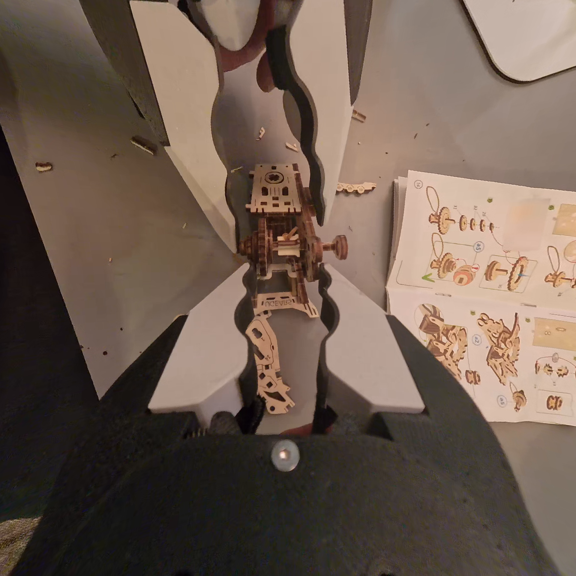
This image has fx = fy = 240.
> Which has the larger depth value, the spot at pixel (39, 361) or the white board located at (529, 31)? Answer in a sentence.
The white board located at (529, 31) is the farther one.
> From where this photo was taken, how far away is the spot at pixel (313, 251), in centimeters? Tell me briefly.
12.7 cm from the camera.
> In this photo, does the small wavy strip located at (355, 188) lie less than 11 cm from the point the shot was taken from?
no
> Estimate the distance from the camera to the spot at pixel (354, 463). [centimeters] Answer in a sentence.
It's 4.8 cm away.
